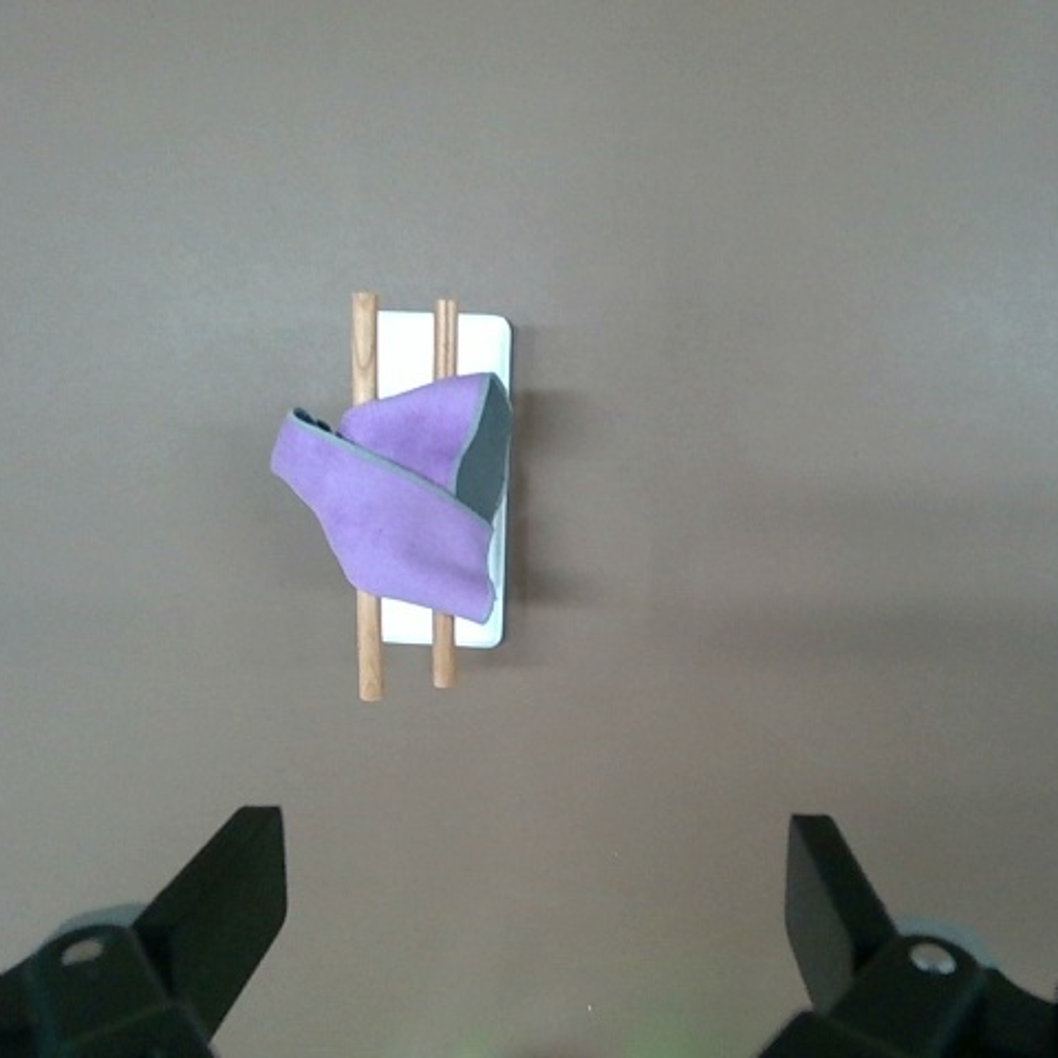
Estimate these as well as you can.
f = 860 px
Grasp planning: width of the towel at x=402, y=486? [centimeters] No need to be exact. 13 cm
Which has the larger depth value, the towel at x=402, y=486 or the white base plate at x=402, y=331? The white base plate
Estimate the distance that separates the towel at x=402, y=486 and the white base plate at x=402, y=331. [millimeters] 163 mm
